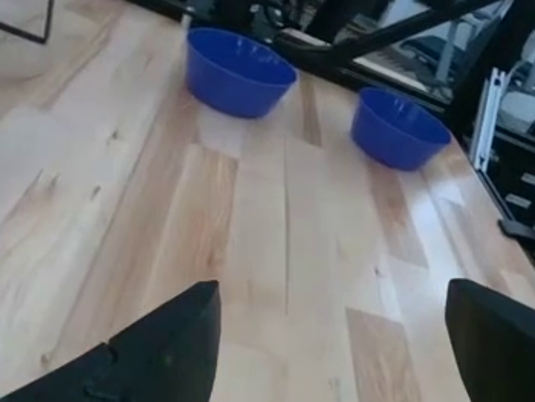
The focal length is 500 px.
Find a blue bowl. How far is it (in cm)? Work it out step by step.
Location: (401, 135)
Opposite edges: (357, 112), (437, 152)
Apparent size = sqrt((437 - 357)**2 + (152 - 112)**2) = 89 px
Actual size ~ 10.1 cm
Depth = focal length * actual size / apparent size = 500 * 10.1 / 89 = 56.7 cm
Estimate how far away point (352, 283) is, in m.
0.37
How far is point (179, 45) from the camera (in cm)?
59.5
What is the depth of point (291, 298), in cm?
32.9
